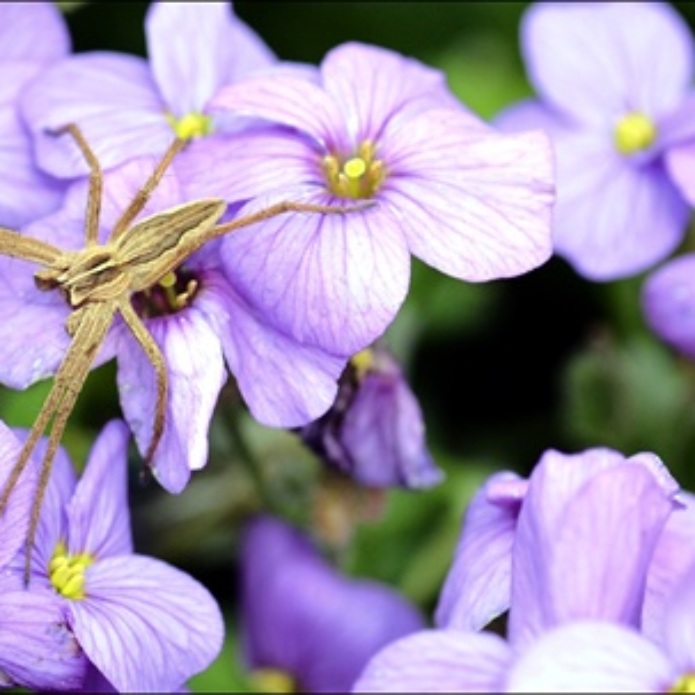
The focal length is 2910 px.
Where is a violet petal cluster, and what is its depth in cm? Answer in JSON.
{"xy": [379, 173], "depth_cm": 17.6}
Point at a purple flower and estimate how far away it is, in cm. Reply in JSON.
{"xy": [175, 329], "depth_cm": 17.0}
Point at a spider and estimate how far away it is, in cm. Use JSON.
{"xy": [90, 290], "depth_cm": 16.9}
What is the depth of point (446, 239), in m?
0.17
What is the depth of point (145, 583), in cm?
16.8
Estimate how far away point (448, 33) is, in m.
0.23
